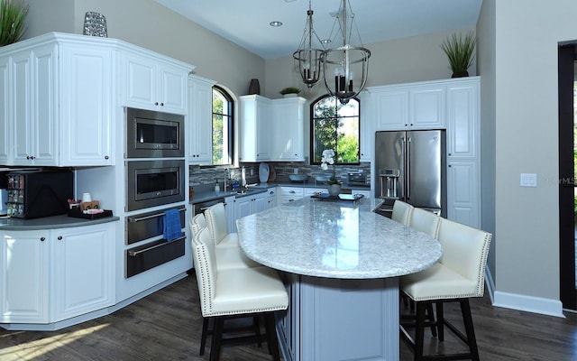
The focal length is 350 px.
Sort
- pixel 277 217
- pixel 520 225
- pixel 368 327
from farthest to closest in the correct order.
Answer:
pixel 520 225 → pixel 277 217 → pixel 368 327

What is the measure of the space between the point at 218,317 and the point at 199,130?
9.76 ft

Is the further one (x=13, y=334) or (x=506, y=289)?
(x=506, y=289)

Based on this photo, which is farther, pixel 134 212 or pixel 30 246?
pixel 134 212

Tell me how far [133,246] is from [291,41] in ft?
13.0

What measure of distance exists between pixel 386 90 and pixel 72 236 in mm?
4099

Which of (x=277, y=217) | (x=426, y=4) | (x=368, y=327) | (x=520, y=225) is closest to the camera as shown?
(x=368, y=327)

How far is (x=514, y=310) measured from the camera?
3145mm

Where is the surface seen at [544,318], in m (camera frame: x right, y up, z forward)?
(2.21, -1.19, 2.98)

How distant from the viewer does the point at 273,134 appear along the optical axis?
20.2 ft

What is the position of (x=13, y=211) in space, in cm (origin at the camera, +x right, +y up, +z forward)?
(-239, -27, 301)

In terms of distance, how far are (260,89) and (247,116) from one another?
2.52ft

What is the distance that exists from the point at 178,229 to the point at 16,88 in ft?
6.29

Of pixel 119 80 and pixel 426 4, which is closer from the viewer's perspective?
pixel 119 80

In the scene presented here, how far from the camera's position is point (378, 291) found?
1858 mm

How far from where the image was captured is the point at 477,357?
2.11 m

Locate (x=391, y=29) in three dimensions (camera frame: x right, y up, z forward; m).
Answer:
(1.50, 2.20, 5.03)

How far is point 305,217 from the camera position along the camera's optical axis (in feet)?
8.61

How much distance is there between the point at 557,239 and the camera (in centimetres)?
305

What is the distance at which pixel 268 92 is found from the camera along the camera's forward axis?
6594 mm

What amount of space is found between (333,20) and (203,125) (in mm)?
2254

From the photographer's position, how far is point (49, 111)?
113 inches

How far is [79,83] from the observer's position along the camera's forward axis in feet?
9.46
